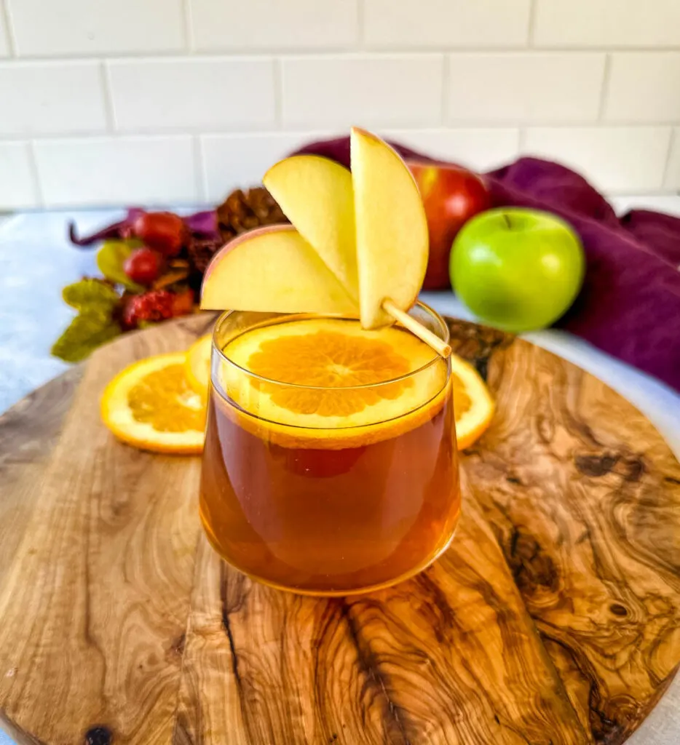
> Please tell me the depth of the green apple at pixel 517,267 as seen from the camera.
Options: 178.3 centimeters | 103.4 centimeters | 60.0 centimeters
60.0 centimeters
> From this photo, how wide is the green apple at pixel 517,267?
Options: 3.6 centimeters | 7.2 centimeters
7.2 centimeters
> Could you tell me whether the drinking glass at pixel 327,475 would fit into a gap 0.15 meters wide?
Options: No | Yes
Yes
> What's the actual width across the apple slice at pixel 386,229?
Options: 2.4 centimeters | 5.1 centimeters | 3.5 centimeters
2.4 centimeters
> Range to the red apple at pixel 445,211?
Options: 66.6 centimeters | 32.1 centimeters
66.6 centimeters
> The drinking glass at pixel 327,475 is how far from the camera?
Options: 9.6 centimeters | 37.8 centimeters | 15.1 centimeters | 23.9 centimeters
37.8 centimeters
